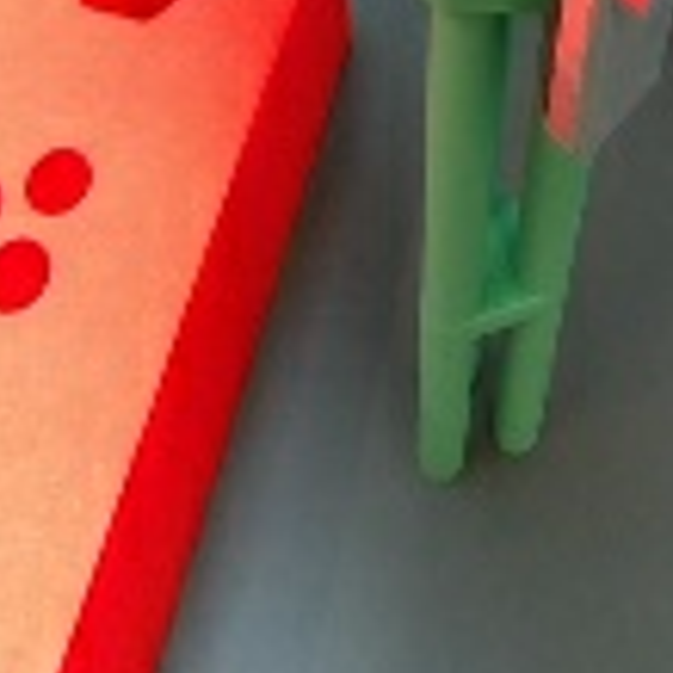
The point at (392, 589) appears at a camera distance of 23.4 centimeters.
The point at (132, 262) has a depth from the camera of 21.4 centimeters.
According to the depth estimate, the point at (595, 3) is 11.8 centimeters from the camera.
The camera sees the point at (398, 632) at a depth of 23.0 centimeters.
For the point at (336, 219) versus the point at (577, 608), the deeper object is the point at (336, 219).
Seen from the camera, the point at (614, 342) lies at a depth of 25.6 centimeters.
